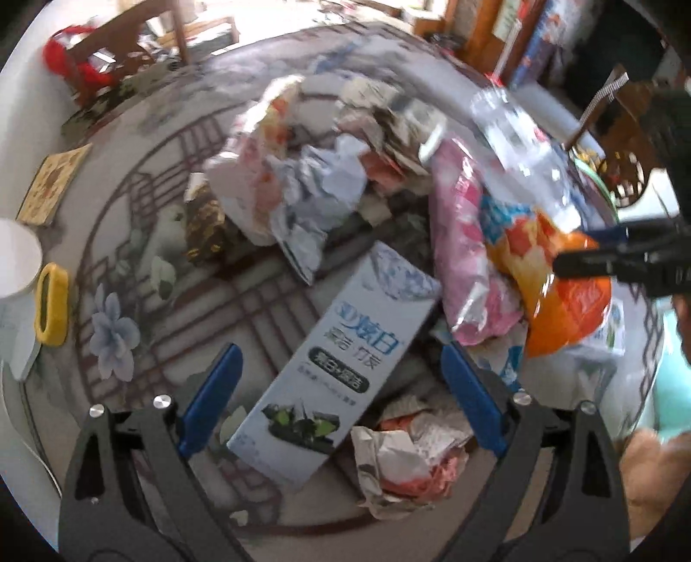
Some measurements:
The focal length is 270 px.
**Question:** What's the distance to the spot at pixel column 304, row 196 from the camera position?
**Answer:** Looking through the camera, the spot at pixel column 304, row 196 is about 14.6 cm away.

**Question:** Does the photo show a round patterned table? Yes or no?
**Answer:** Yes

**Question:** Locate a light blue toothpaste box and estimate the distance from the camera (centimetres). (Use NOT_FOUND if it's out of view.)
**Answer:** column 340, row 359, 13.4 cm

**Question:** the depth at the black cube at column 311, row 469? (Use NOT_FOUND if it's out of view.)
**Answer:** NOT_FOUND

